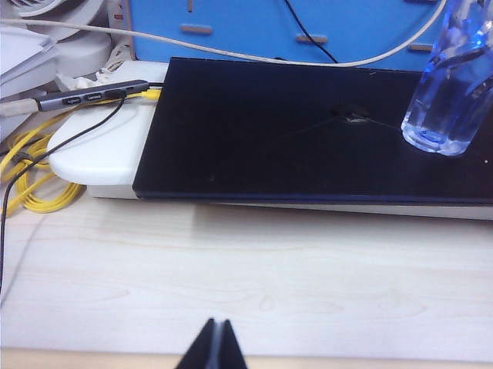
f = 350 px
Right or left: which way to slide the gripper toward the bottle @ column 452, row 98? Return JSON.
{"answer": "right"}
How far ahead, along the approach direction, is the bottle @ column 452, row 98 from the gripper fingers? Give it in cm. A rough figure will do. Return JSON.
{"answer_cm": 20}
